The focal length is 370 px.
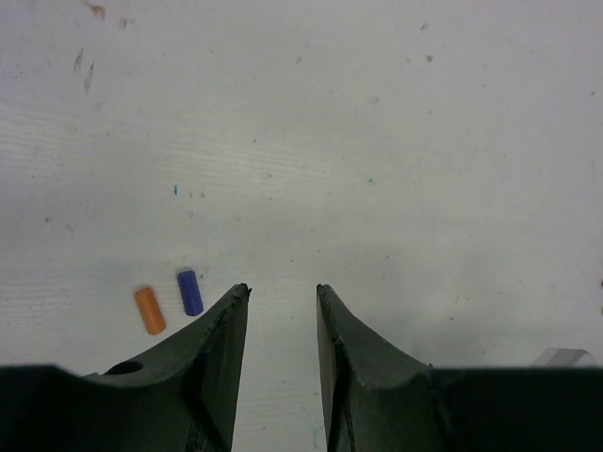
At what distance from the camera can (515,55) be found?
1.213ft

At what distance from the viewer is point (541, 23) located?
380 mm

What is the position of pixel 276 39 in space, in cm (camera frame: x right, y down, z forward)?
(-2.3, -14.0, 27.0)

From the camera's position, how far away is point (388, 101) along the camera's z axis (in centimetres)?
31.4

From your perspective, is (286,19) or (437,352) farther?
(437,352)

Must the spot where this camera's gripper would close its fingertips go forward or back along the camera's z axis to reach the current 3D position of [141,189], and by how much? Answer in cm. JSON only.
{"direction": "forward", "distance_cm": 9.6}

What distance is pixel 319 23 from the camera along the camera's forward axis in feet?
0.927

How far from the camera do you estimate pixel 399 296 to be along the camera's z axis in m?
0.341

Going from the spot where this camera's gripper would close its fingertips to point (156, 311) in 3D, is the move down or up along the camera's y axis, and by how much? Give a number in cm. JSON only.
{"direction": "down", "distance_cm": 3.2}

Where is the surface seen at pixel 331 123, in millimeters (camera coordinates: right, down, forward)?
(19, -84, 295)

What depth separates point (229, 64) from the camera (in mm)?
259

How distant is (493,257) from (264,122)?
10.91 inches

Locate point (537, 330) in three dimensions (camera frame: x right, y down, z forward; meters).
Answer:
(0.272, 0.119, 0.429)

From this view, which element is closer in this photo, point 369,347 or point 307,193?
point 369,347

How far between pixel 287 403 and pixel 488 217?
0.874ft

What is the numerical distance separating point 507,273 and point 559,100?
0.202 metres

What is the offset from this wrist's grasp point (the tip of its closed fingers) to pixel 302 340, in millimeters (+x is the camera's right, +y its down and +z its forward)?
(4, 68, 156)

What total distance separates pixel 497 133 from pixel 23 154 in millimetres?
398

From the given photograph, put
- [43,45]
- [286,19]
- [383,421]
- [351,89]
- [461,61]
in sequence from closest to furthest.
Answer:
1. [383,421]
2. [43,45]
3. [286,19]
4. [351,89]
5. [461,61]

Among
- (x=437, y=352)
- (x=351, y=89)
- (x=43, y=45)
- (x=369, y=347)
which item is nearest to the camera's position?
(x=369, y=347)

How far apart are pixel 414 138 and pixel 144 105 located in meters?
0.222

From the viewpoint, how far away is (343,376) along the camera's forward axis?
69mm

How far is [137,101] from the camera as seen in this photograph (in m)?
0.238

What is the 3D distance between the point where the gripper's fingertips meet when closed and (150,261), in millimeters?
143

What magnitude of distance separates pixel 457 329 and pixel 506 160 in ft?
0.597

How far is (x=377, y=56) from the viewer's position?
0.306 metres

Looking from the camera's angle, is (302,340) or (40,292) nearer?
(40,292)
